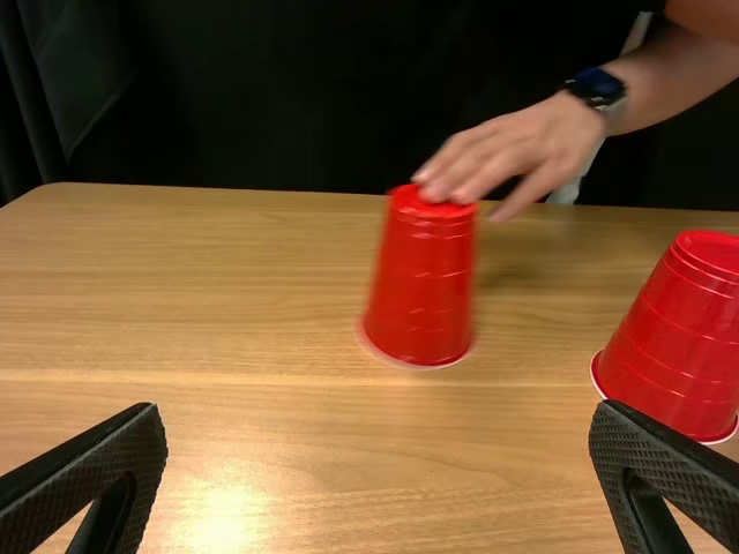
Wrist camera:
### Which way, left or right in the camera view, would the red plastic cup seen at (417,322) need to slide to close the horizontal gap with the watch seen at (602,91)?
right

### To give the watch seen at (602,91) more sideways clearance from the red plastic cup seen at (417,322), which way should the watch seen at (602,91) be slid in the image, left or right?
right

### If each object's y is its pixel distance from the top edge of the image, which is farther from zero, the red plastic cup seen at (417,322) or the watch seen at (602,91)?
the red plastic cup

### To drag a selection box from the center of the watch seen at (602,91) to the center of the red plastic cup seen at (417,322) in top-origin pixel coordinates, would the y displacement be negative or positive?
positive

